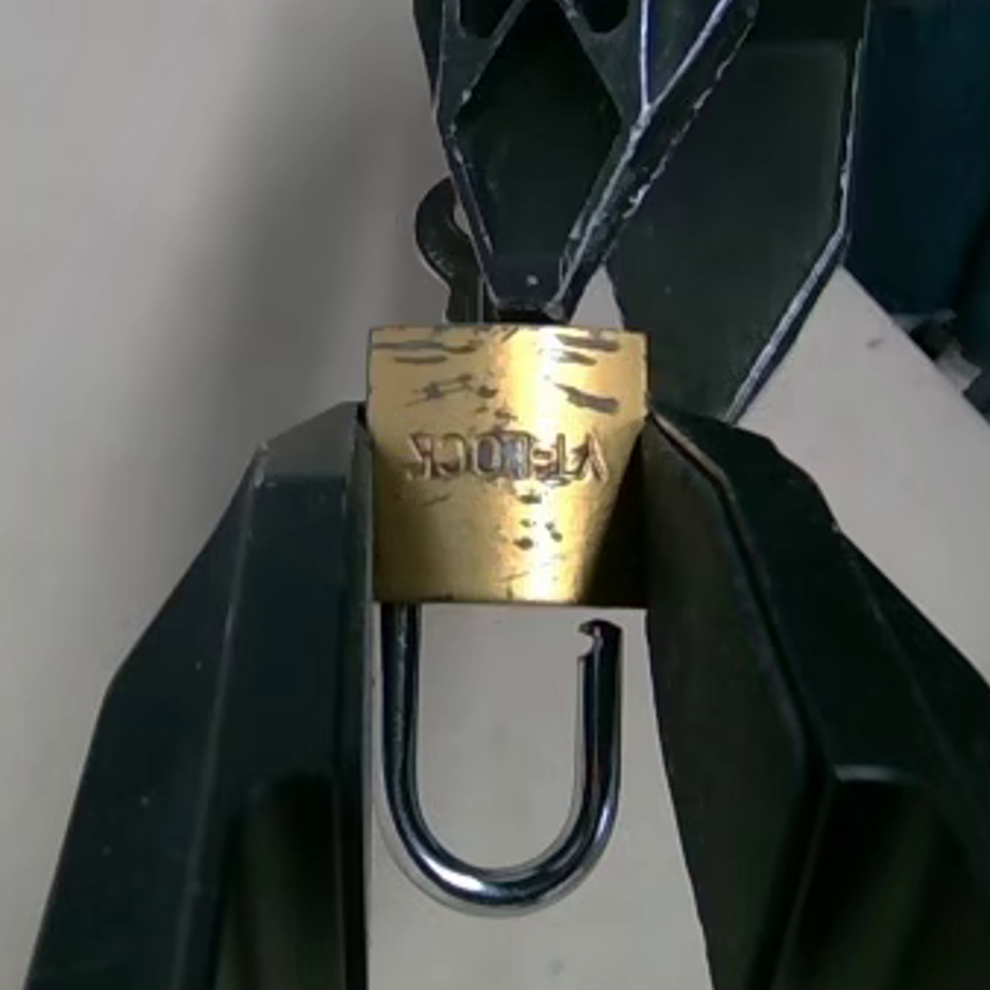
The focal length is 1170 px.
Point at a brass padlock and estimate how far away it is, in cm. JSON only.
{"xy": [502, 426], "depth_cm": 8.8}
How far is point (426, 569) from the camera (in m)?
0.087
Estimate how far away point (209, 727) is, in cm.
6.1
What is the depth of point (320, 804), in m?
0.060
